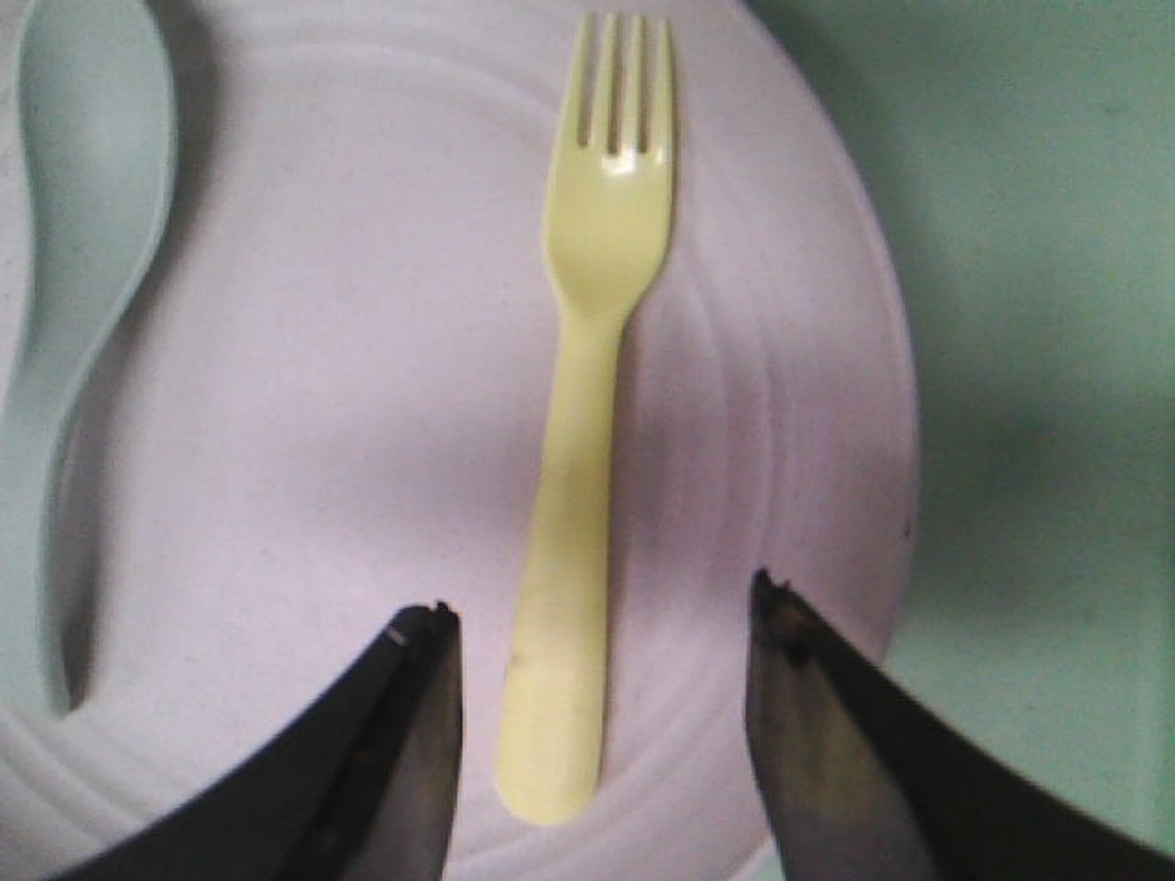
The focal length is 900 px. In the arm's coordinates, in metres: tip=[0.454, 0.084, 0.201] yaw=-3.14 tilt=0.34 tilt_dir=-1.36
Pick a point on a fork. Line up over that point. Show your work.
Fork: pixel (610, 188)
Going straight down, the gripper lands at: (626, 559)
Gap right in the image ≈ -0.002 m
Gap up in the image ≈ 0.076 m
Image right, in the arm's axes = (cos(yaw), sin(yaw)) = (cos(-3.14), sin(-3.14)) = (-1.000, -0.002)
Image up, in the arm's axes = (-sin(yaw), cos(yaw)) = (0.002, -1.000)
Move = gap right × image right + gap up × image up = -0.002 × (-1.000, -0.002) + 0.076 × (0.002, -1.000) = (0.002, -0.076) m
New position = tip + move = (0.454, 0.084) + (0.002, -0.076) = (0.456, 0.008) m
Distance to move = √(0.002² + (-0.076)²) = 0.076 m
Lined up to begin with (within 0.02 m)? 0.076 ≥ 0.02, so no
